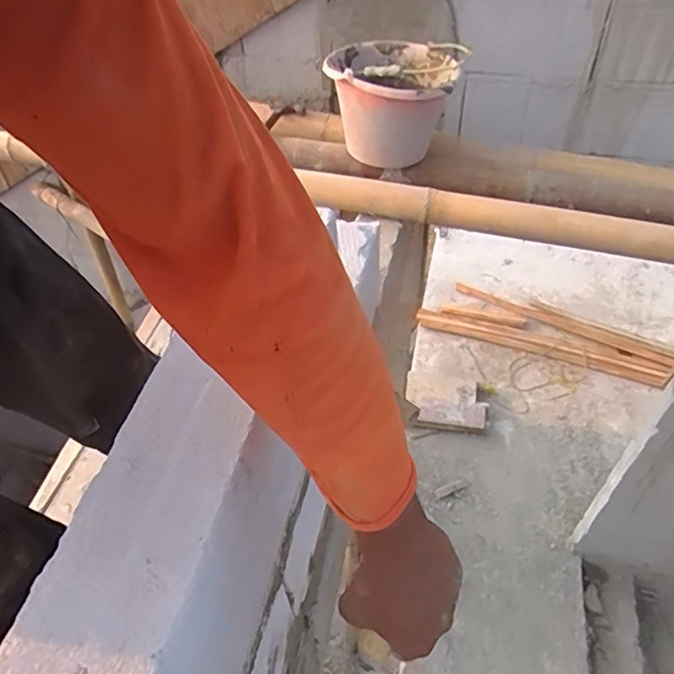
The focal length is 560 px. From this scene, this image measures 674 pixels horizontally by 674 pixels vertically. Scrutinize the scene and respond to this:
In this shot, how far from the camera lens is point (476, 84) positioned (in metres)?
1.449

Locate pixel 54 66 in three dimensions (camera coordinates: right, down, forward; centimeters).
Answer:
(-9.8, -9.4, 19.5)

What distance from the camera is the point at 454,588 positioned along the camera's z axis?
41.6cm

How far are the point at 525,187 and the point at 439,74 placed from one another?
0.303 metres

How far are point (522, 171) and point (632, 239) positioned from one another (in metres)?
0.283

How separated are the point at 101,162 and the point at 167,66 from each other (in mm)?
46

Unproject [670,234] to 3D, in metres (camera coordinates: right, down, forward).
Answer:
(0.654, -0.200, 1.100)

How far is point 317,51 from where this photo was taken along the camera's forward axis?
144.0 cm

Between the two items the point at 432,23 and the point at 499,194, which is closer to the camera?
the point at 499,194

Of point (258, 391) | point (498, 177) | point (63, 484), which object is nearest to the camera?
point (258, 391)

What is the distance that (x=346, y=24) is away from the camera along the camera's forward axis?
4.610 feet

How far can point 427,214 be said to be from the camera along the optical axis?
3.994ft

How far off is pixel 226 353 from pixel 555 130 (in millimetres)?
1335

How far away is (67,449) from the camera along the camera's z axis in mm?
1166

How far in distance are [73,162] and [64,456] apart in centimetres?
108.5

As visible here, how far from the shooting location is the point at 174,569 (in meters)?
0.349

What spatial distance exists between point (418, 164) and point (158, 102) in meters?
1.133

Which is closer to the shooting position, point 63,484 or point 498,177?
point 63,484

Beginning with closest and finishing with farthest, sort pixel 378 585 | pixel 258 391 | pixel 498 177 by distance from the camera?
pixel 258 391 < pixel 378 585 < pixel 498 177

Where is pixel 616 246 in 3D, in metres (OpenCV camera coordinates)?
(0.573, -0.184, 1.147)

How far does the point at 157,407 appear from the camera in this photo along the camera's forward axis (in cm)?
43.6

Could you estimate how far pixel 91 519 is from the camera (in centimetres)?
37.8

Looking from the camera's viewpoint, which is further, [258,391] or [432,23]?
[432,23]
